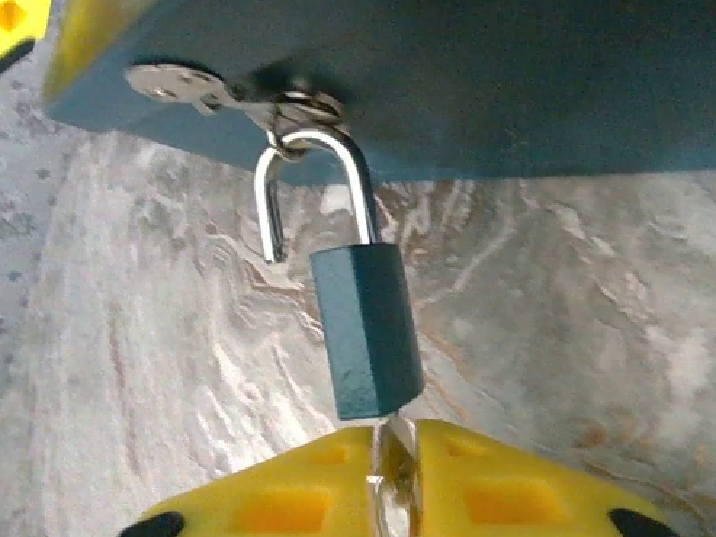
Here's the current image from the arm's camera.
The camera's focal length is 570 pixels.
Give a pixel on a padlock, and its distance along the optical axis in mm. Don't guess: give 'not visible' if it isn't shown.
(x=366, y=324), 83 mm
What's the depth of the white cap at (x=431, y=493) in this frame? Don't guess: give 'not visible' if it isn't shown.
not visible
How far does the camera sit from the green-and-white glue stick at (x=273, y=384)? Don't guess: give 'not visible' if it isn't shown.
not visible
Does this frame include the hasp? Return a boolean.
True
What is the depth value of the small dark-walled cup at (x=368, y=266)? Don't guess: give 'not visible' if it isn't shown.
not visible
